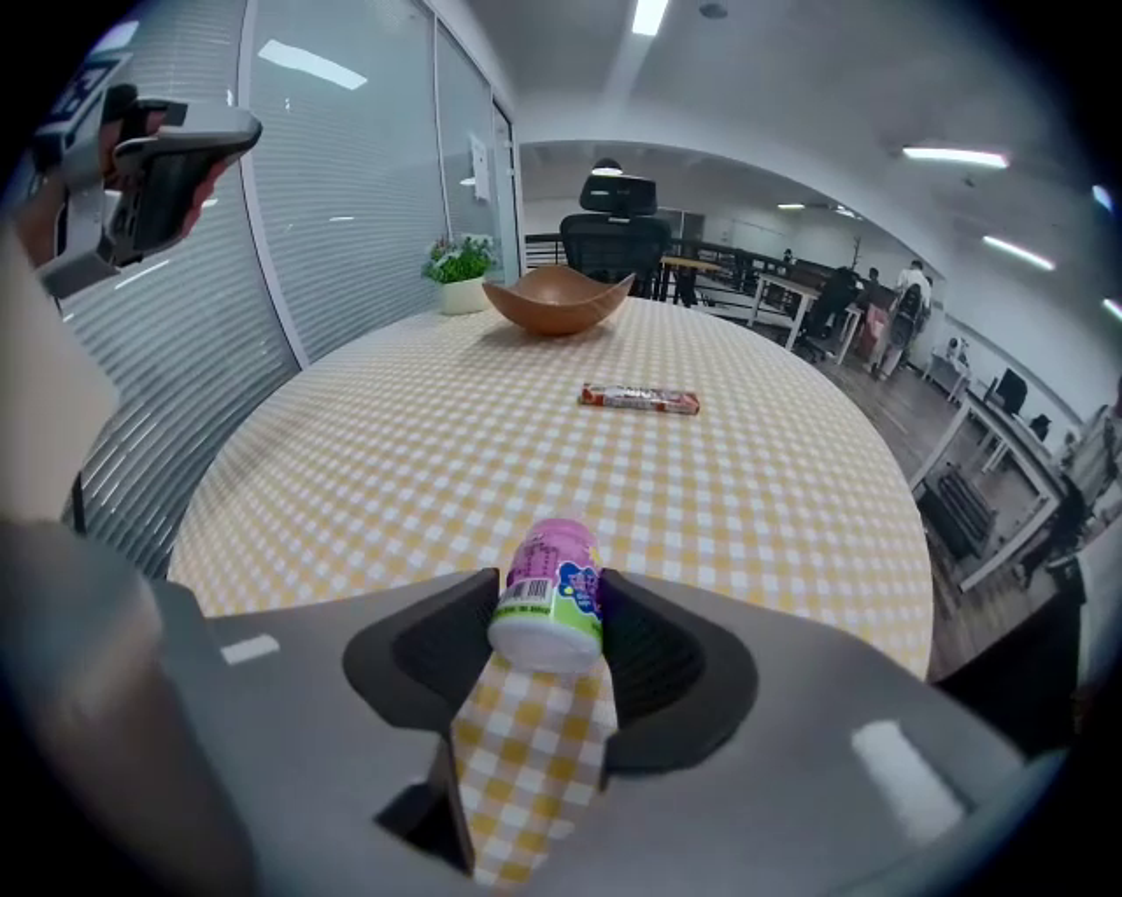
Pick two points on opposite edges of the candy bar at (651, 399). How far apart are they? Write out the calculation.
Real size ≈ 11.7 cm
Edges: (581, 393), (698, 404)
Apparent size = √((698 − 581)² + (404 − 393)²) = 118 px
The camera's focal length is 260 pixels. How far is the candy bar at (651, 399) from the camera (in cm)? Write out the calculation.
Depth = focal length × real size / apparent size = 260 × 11.7 / 118 = 25.8 cm
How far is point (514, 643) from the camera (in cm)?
8.1
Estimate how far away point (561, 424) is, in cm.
24.0
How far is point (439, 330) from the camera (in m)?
0.50
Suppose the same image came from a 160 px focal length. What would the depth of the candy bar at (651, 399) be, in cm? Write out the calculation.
Depth = focal length × real size / apparent size = 160 × 11.7 / 118 = 15.9 cm
